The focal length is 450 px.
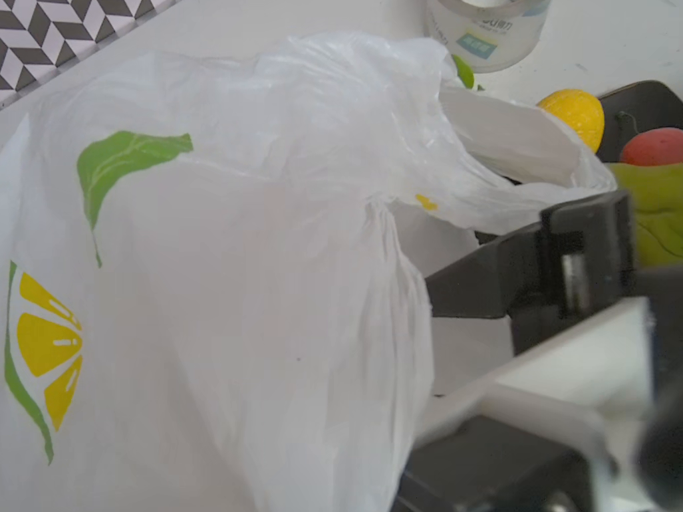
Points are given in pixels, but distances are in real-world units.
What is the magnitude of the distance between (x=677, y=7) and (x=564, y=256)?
41.9cm

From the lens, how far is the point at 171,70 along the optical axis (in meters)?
0.165

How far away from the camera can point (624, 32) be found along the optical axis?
1.403 ft

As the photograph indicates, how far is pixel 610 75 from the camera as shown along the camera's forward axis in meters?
0.410

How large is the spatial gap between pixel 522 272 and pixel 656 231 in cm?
19.9

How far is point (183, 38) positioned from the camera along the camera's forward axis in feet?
1.565

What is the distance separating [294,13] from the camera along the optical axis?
475mm

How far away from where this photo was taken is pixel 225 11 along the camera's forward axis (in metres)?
0.487

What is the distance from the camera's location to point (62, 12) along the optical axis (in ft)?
1.538

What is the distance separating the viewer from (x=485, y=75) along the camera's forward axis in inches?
16.65

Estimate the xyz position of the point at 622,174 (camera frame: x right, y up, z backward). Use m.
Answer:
(0.185, 0.049, -0.319)

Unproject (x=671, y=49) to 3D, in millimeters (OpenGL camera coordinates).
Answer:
(274, 161, -416)

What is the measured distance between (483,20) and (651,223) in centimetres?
19.9
